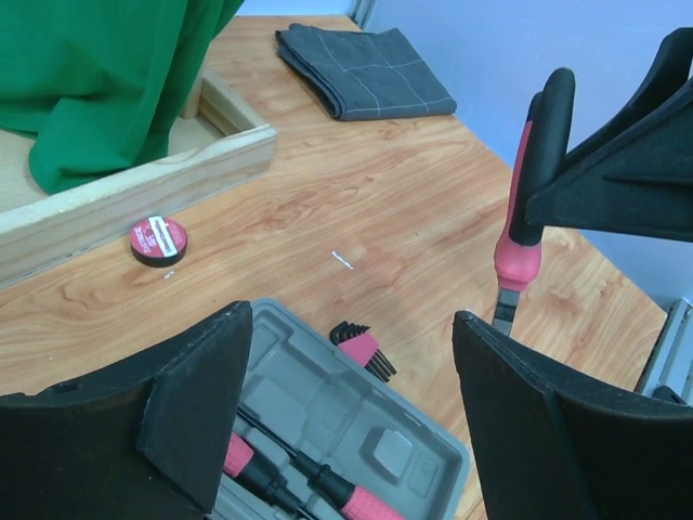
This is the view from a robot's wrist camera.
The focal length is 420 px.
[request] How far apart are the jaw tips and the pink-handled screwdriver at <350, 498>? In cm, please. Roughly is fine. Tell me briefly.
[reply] It measures 17 cm.
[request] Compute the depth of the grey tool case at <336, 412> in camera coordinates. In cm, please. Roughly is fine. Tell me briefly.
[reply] Around 31 cm.
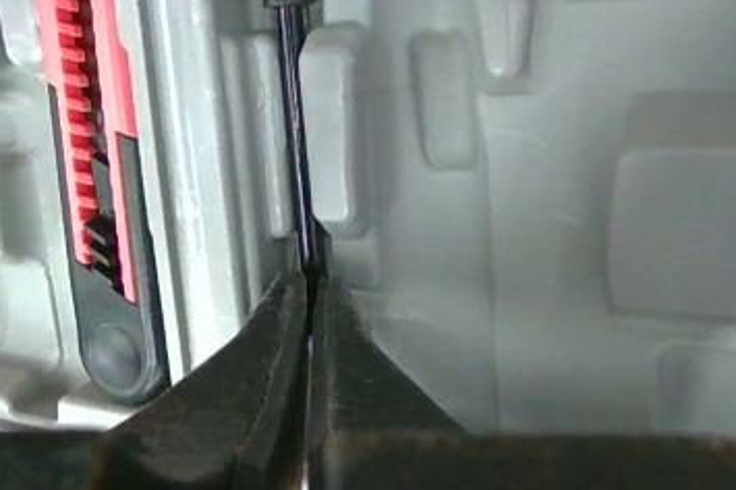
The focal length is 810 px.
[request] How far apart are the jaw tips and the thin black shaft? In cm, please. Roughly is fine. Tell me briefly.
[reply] It measures 5 cm.
